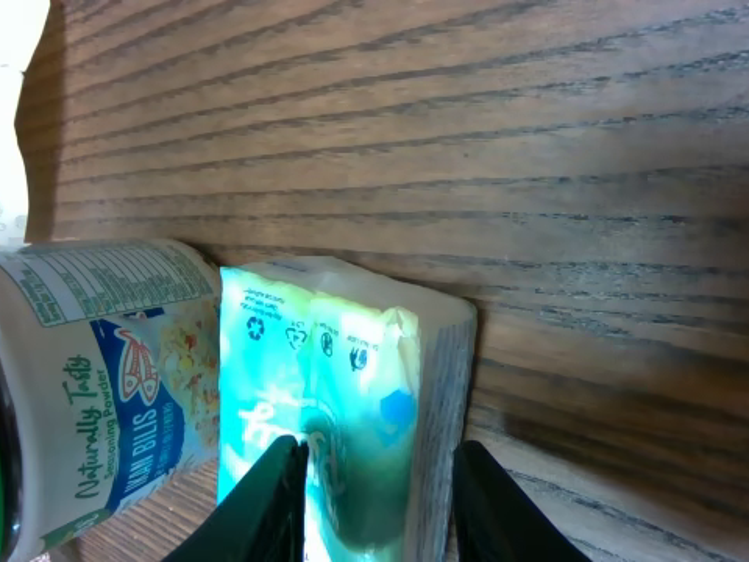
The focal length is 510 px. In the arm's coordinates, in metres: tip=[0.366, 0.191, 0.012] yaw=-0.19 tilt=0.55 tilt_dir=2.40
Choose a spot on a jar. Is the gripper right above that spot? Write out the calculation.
Jar: at (70, 322)
Spot straight below the gripper: (392, 464)
Offset right in the picture ~ -0.057 m
Offset up in the picture ~ 0.026 m
Picture right, in the arm's axes = (cos(yaw), sin(yaw)) = (cos(-0.19), sin(-0.19)) = (0.982, -0.189)
Picture up, in the arm's axes = (-sin(yaw), cos(yaw)) = (0.189, 0.982)
Move = offset right * picture right + offset up * picture up = -0.057 * (0.982, -0.189) + 0.026 * (0.189, 0.982) = (-0.051, 0.036) m
New position = tip + move = (0.366, 0.191) + (-0.051, 0.036) = (0.315, 0.227) m
Distance to move = sqrt((-0.051)**2 + 0.036**2) = 0.062 m
Lined up (within 0.02 m)? 0.062 >= 0.02, so no
